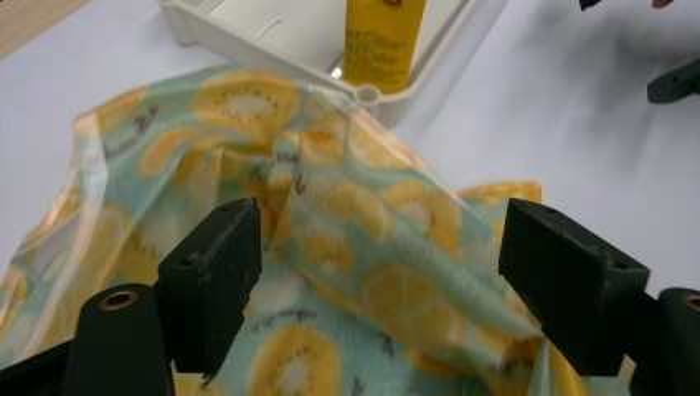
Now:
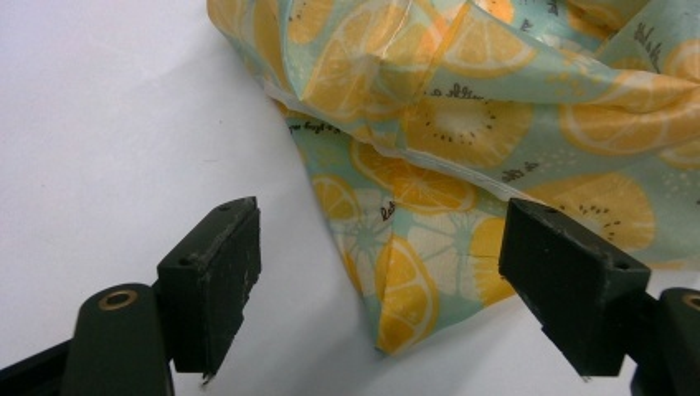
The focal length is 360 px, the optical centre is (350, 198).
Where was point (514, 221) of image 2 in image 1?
on the gripper
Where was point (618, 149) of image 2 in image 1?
out of view
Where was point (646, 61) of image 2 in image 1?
out of view
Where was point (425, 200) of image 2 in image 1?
out of view
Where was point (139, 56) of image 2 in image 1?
out of view
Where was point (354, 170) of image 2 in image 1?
out of view
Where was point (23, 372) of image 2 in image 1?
on the gripper
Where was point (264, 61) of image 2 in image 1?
out of view
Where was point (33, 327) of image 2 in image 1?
out of view
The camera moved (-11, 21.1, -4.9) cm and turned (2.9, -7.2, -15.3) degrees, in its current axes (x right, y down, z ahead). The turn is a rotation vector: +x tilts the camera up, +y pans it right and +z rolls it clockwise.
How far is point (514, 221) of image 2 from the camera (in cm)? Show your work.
Match in image 1: it moves with the camera, so can't triangulate
Estimated depth ≈ 9.3 cm
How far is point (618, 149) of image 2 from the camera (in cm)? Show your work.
Match in image 1: out of view, so can't triangulate
Estimated depth ≈ 10.9 cm
